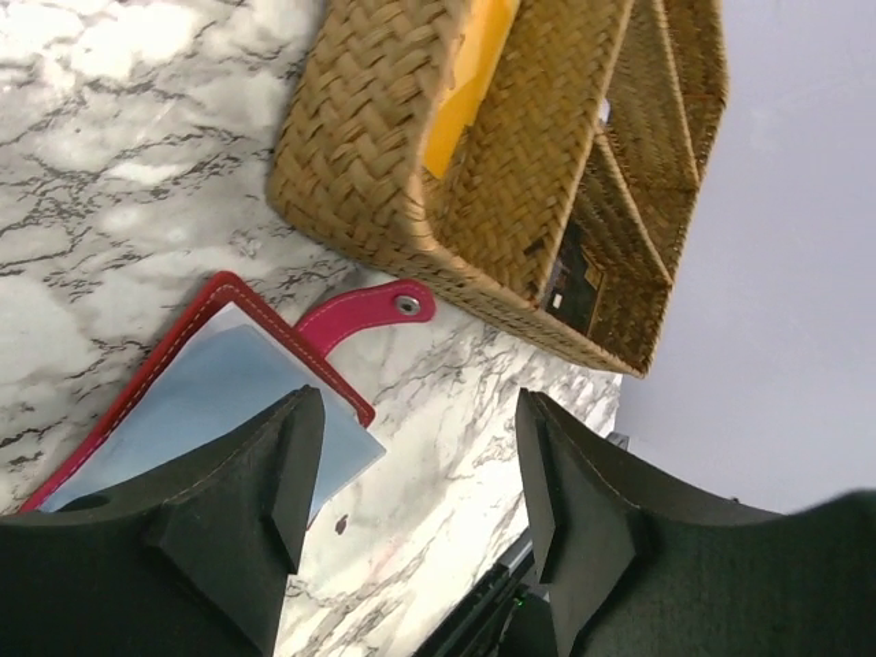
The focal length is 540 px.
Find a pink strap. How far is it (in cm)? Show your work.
Location: (403, 301)
Edges: (301, 336), (430, 291)
Size in pixels = √((430 − 301)² + (336 − 291)²) = 137 px
True size ≈ 5.1 cm
Depth = focal length × true size ÷ size in pixels = 540 × 5.1 ÷ 137 = 20.1 cm
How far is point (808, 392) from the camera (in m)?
0.549
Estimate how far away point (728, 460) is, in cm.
61.5
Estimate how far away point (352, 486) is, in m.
0.250
